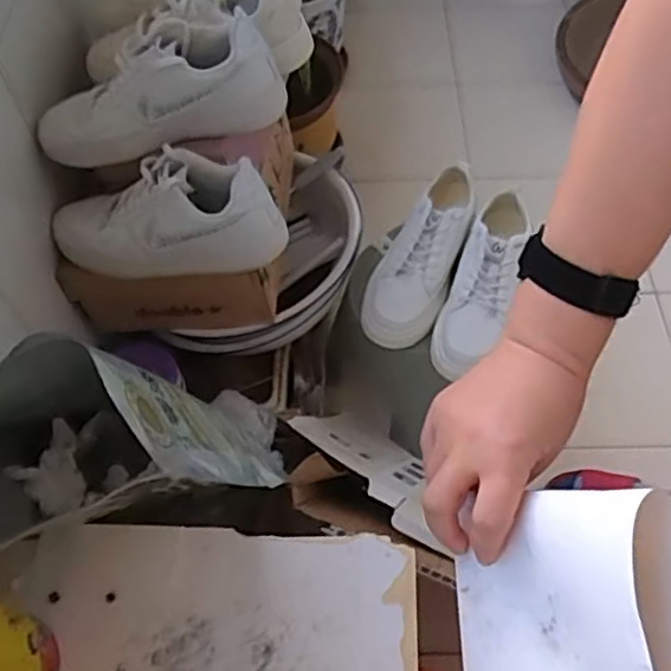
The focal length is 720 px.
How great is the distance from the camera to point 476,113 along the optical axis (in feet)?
5.379

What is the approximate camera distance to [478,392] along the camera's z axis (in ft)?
1.387

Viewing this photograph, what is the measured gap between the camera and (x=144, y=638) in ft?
1.992

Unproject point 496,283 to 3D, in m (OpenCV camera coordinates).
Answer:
(0.213, -0.069, 0.952)

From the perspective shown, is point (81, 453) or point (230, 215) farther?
point (230, 215)

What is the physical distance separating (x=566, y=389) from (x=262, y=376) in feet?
2.284

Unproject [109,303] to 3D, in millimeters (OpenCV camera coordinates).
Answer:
(-285, -40, 901)

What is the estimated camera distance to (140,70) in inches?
28.78

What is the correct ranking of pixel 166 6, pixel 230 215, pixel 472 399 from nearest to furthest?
pixel 472 399 → pixel 230 215 → pixel 166 6

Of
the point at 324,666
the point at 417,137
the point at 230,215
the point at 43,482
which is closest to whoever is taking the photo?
the point at 324,666

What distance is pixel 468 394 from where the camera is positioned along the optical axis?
42.5 cm

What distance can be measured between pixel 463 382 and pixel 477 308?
51.6 cm

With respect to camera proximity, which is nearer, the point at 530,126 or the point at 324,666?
the point at 324,666

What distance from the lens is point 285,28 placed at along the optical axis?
2.662 ft

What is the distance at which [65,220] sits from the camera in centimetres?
85.3

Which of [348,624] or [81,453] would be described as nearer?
[348,624]

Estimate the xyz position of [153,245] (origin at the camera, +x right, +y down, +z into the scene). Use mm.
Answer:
(-200, -99, 783)

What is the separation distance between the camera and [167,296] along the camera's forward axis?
87.9cm

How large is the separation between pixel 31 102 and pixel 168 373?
0.437 metres

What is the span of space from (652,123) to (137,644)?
1.797ft

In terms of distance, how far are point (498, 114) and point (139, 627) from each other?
4.563 feet

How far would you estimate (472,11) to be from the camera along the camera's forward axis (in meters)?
1.864

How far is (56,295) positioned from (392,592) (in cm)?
54.0
